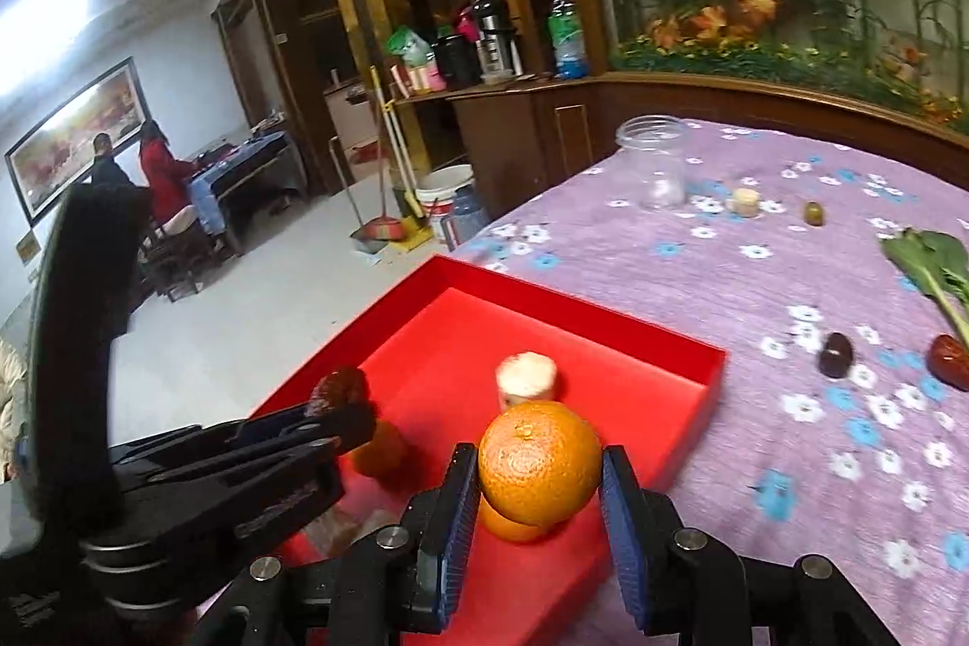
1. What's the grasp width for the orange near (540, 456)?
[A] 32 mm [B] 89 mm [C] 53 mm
[A] 32 mm
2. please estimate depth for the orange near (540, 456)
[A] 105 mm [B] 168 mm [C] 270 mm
[A] 105 mm
